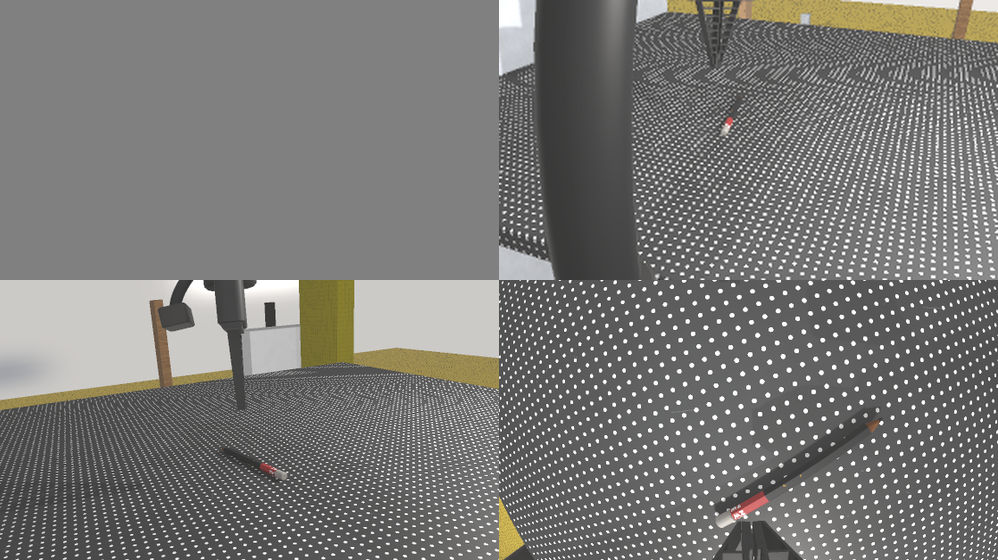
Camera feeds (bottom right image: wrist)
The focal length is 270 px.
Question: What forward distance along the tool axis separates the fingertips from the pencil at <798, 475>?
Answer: Looks like 7.4 centimeters.

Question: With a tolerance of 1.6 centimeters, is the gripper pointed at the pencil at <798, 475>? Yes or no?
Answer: no

